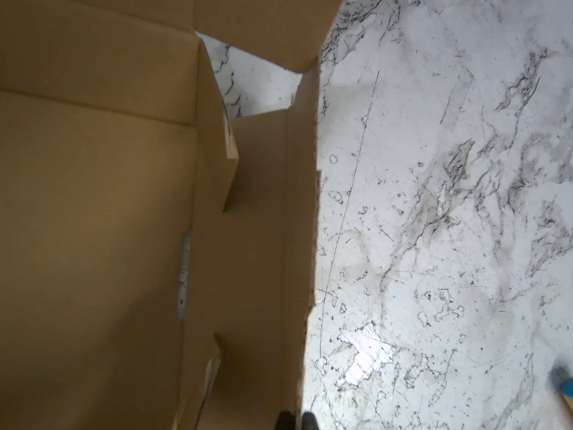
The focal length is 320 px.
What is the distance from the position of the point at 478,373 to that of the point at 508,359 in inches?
1.13

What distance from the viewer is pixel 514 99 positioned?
26.8 cm

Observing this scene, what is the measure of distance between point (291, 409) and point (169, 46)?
131 mm

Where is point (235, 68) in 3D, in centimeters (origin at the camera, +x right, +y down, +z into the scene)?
(-2.9, -7.7, 19.4)

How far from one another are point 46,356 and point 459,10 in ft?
1.13

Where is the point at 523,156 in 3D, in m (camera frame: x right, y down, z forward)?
(0.188, -0.042, 0.255)

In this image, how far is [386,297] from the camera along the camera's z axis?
0.19 metres

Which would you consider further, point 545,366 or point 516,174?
point 516,174

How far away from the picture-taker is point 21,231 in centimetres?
13.6

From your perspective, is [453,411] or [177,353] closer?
[177,353]

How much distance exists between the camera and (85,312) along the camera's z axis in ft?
0.45

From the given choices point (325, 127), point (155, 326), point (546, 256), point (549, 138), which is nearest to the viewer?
point (155, 326)

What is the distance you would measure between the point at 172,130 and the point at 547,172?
28.5 centimetres

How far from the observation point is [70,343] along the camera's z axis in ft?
0.43

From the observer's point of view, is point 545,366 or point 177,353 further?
point 545,366

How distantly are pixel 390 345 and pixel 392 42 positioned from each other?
0.639ft

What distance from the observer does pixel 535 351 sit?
0.698ft

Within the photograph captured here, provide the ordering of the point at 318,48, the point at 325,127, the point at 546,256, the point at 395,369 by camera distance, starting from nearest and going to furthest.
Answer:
the point at 318,48
the point at 395,369
the point at 325,127
the point at 546,256

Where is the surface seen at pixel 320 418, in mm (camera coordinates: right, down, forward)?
(18, 100, 158)

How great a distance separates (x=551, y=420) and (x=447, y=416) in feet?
0.29

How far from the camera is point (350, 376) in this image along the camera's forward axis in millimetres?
169

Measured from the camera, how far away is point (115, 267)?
144 millimetres

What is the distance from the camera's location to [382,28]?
0.786 feet
